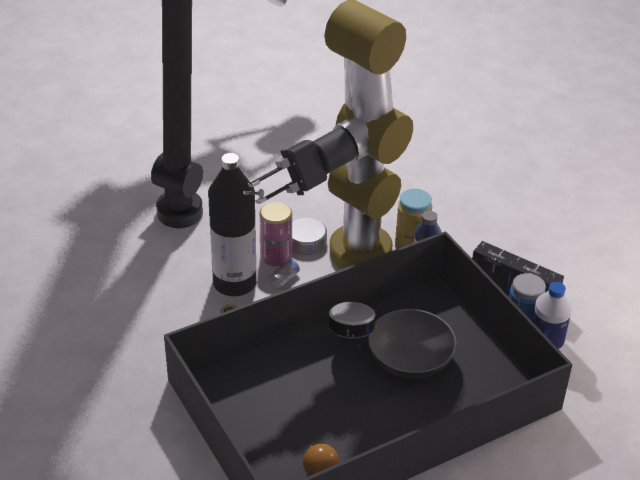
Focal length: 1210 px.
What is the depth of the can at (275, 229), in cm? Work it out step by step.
Actual size ≈ 13.3 cm
Endpoints: (275, 202), (275, 266)
Size in the image = 266 − 202 = 64 px
Depth = focal length × actual size / size in the image = 1210 × 13.3 / 64 = 251.5 cm
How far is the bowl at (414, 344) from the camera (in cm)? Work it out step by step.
Actual size ≈ 16.0 cm
Endpoints: (369, 344), (455, 344)
Size in the image = 455 − 369 = 86 px
Depth = focal length × actual size / size in the image = 1210 × 16.0 / 86 = 225.1 cm
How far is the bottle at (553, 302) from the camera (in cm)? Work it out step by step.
Actual size ≈ 10.9 cm
Endpoints: (547, 337), (558, 282)
Size in the image = √((558 − 547)² + (337 − 282)²) = 56 px
Depth = focal length × actual size / size in the image = 1210 × 10.9 / 56 = 235.5 cm
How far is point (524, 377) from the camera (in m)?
2.238
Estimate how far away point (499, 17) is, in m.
3.201
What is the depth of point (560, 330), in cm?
224.1
